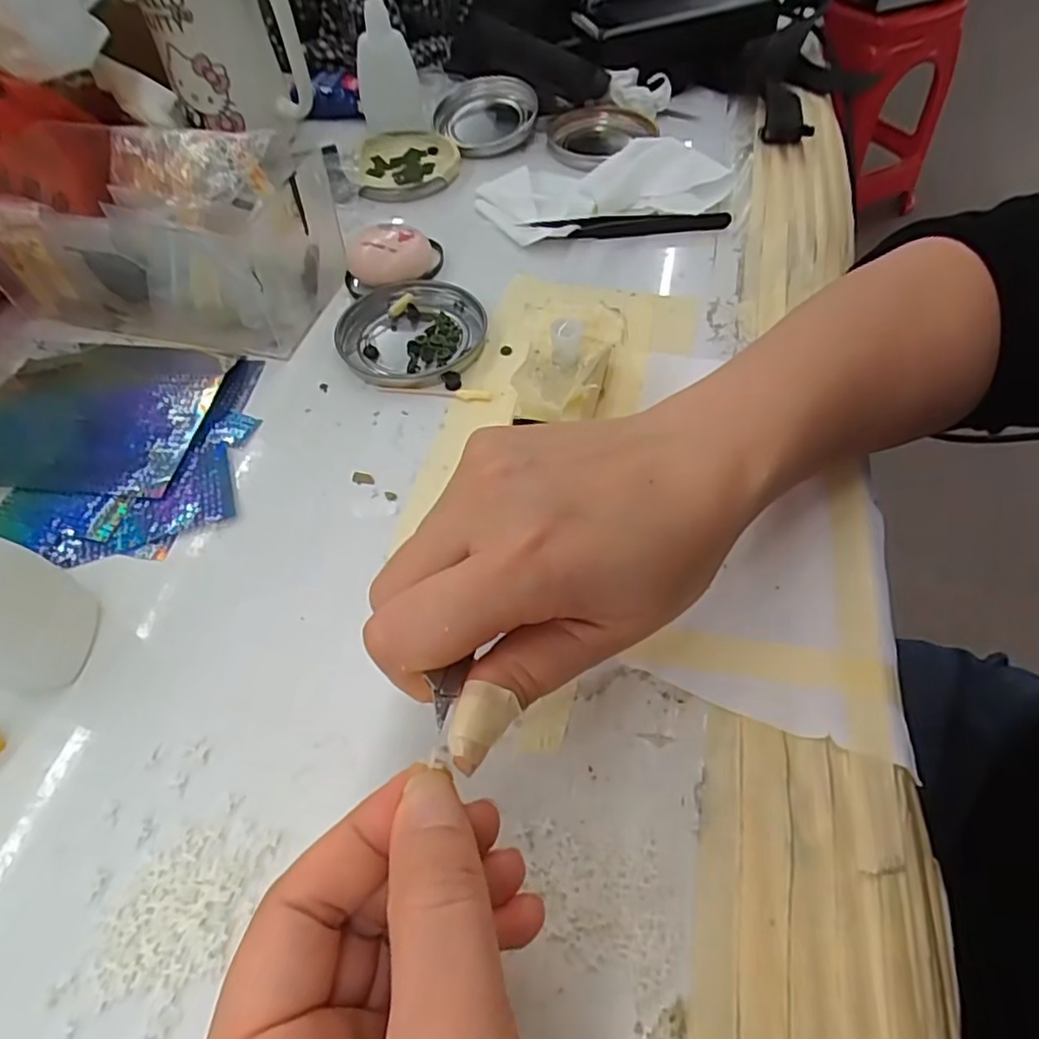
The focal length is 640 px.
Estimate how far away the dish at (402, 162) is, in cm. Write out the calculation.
Endpoints: (344, 166), (460, 163)
Real size ≈ 8.2 cm
Size in pixels = √((460 − 344)² + (166 − 163)²) = 116 px
Distance = focal length × real size ÷ size in pixels = 640 × 8.2 ÷ 116 = 45.2 cm
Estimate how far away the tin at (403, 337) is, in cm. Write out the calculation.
Endpoints: (334, 334), (486, 334)
Real size ≈ 8.2 cm
Size in pixels = 486 − 334 = 152 px
Distance = focal length × real size ÷ size in pixels = 640 × 8.2 ÷ 152 = 34.5 cm
